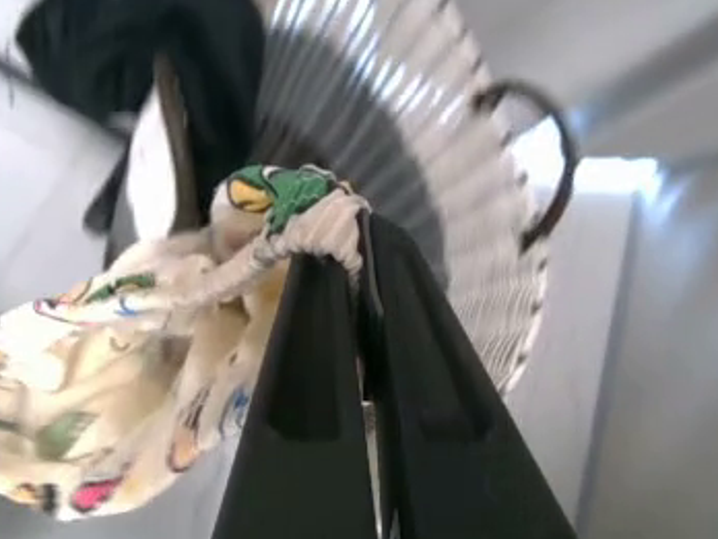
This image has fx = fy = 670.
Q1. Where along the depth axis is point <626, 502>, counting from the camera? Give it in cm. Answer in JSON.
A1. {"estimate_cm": 111.6}

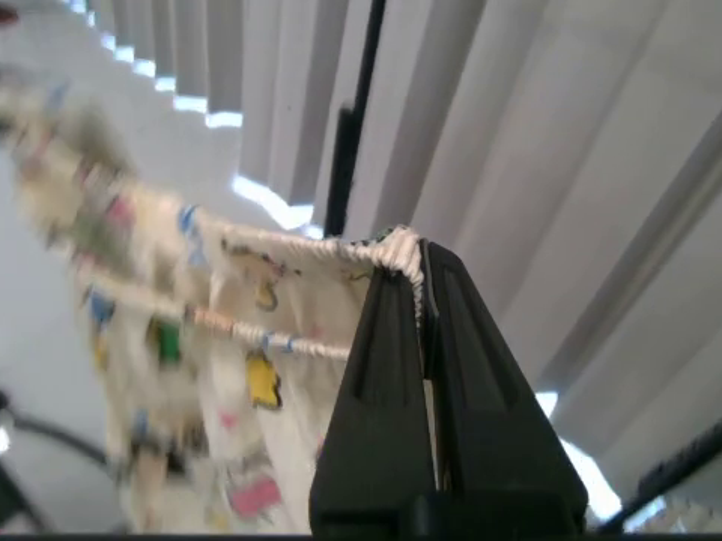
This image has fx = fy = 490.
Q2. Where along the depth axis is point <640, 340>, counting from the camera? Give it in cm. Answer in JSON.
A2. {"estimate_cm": 98.8}

